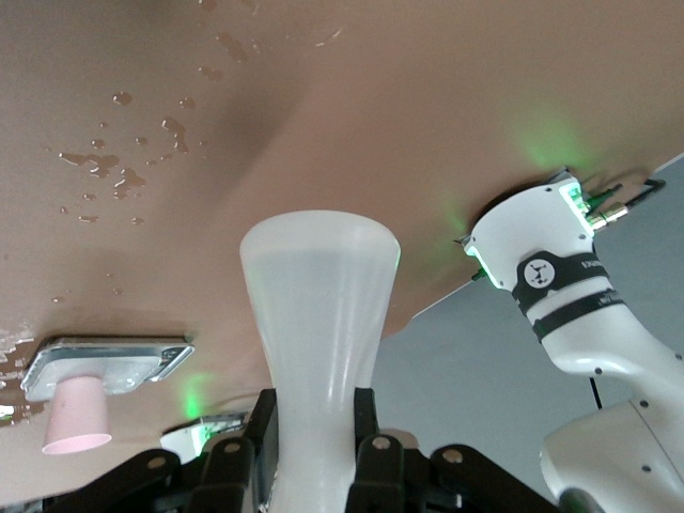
depth to the cup at pixel [78, 415]: 52.9 centimeters
length (the cup at pixel [78, 415]): 9.6 centimeters
estimated depth of the scale at pixel [128, 358]: 57.1 centimeters
the cup at pixel [78, 415] distance from the scale at pixel [128, 358]: 8.8 centimeters
